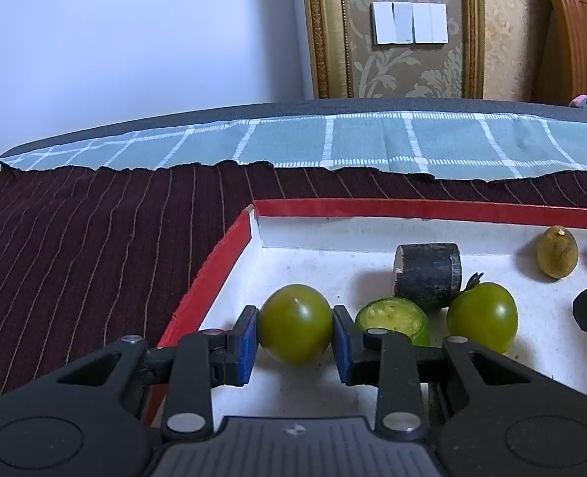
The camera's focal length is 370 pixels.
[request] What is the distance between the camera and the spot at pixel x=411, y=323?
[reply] 14.4 centimeters
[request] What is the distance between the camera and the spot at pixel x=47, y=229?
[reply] 29.1 centimeters
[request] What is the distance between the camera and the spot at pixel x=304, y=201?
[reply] 21.4 centimeters
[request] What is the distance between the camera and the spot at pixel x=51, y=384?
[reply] 6.4 centimeters
